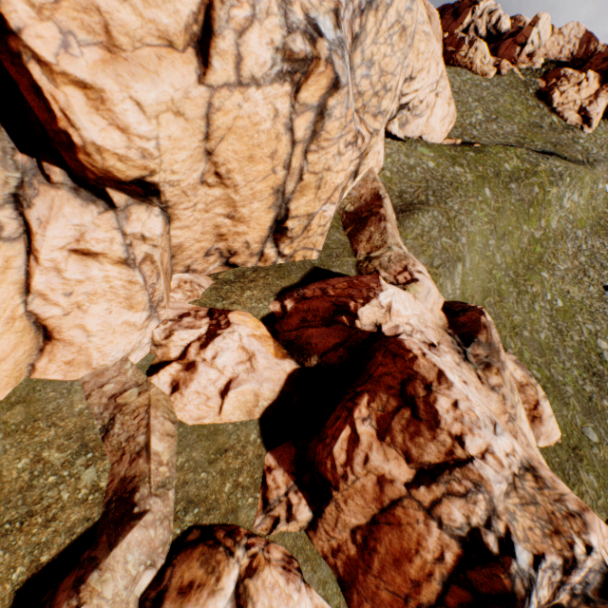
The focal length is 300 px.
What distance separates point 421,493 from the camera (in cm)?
1137

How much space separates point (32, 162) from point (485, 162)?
1601 inches

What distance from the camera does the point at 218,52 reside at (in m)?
9.46

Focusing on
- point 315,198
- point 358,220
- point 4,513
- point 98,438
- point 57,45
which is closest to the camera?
point 57,45

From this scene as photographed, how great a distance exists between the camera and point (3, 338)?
10492 millimetres

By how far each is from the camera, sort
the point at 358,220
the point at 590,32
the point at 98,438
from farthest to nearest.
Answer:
the point at 590,32, the point at 358,220, the point at 98,438

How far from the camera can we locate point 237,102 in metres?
10.4

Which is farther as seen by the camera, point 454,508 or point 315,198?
point 315,198

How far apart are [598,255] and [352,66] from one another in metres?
45.5

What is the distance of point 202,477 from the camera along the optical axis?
12039 millimetres

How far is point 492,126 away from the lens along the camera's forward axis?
2015 inches

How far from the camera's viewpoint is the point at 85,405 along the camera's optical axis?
11773mm

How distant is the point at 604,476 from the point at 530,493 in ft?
56.4

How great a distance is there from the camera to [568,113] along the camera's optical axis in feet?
186

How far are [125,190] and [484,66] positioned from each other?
7237 cm

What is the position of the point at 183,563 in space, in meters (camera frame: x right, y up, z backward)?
(-3.95, -8.55, -10.00)

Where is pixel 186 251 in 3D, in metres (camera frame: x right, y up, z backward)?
(-5.76, 2.59, -14.93)

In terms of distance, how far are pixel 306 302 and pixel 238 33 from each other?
1204 centimetres

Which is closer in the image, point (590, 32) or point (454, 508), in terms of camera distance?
point (454, 508)

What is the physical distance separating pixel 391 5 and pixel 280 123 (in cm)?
743

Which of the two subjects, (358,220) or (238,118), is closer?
(238,118)

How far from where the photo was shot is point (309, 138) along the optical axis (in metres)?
13.3

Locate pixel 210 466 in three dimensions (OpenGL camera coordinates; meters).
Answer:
(-3.81, -6.63, -12.38)
